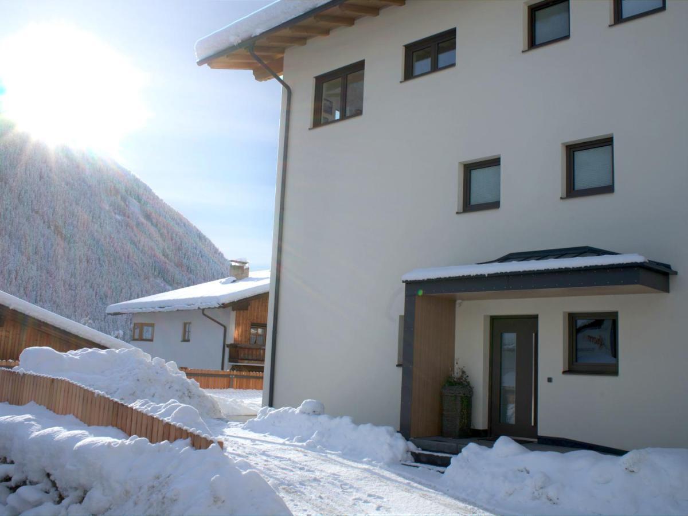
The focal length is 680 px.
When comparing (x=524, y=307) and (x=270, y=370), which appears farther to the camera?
(x=270, y=370)

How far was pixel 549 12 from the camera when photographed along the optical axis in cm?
1080

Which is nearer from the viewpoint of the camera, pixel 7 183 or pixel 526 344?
pixel 526 344

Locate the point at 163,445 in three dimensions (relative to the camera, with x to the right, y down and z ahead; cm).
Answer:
(-164, 170, 615)

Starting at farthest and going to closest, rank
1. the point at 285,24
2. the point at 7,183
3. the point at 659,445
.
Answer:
the point at 7,183 > the point at 285,24 > the point at 659,445

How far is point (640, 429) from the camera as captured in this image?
8.61 metres

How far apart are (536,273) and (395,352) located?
3592mm

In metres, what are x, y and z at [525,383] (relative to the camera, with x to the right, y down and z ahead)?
(2.75, 1.91, 10.27)

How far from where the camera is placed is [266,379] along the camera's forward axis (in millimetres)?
13906

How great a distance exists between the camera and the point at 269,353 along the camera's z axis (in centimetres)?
1382

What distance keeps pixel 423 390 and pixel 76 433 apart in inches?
198

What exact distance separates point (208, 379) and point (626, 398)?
14336mm

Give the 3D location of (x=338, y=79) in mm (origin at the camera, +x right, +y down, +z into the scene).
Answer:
(-113, -3698, 14078)

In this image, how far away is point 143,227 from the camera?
72188mm

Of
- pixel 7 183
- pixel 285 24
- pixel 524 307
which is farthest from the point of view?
pixel 7 183

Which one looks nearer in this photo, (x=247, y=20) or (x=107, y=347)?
(x=247, y=20)

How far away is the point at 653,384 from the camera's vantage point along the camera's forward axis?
8594 millimetres

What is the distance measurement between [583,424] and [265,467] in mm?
4375

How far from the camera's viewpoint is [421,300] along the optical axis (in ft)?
33.9

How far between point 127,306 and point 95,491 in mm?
23640

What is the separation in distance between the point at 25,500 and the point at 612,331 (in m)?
7.51

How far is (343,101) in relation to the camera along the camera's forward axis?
13844 millimetres

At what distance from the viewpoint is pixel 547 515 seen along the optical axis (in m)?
6.51
